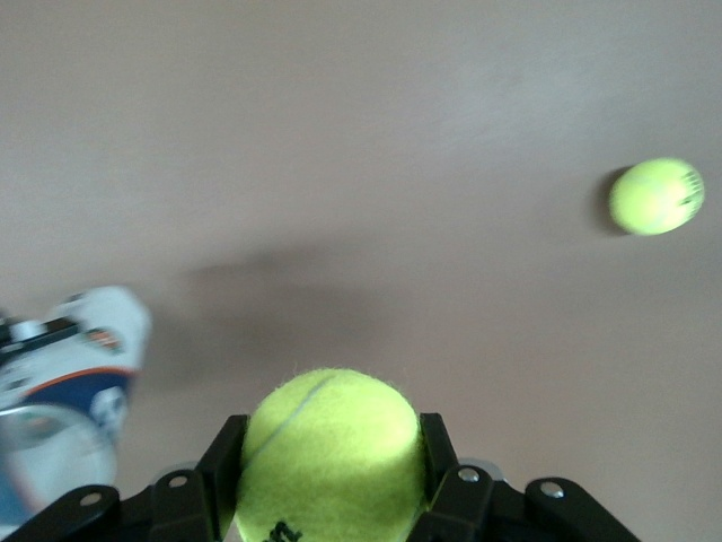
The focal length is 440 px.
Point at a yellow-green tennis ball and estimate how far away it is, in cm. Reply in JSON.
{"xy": [332, 456], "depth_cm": 11.9}
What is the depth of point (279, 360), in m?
0.490
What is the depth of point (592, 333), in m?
0.472
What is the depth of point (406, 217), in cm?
44.9
